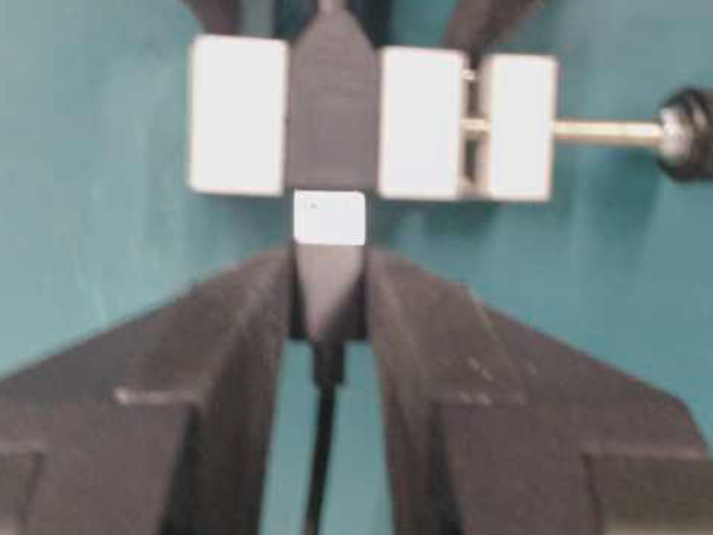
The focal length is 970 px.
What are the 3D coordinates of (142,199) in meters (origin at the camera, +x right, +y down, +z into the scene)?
(-0.036, -0.011, 0.163)

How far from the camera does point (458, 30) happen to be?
150 mm

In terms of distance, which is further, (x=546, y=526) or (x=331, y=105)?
(x=331, y=105)

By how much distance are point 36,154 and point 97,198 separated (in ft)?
0.039

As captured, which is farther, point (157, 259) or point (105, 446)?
point (157, 259)

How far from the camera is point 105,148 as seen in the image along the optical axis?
16.0 centimetres

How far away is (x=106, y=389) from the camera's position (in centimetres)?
8.2

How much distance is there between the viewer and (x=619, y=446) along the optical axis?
0.257 feet

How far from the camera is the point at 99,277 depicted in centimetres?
16.2

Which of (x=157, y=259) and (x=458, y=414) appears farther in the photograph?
(x=157, y=259)

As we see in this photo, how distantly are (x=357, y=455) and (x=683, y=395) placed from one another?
7.0cm

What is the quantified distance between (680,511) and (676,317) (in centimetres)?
13.3

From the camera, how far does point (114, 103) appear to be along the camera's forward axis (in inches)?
6.29

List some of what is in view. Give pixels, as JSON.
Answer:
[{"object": "USB cable", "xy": [328, 289]}]

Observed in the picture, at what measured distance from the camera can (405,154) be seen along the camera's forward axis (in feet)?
0.480

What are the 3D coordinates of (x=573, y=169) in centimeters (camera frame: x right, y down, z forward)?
(4.1, -1.9, 18.7)

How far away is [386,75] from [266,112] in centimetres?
2.0

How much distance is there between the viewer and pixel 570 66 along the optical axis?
18.4 centimetres
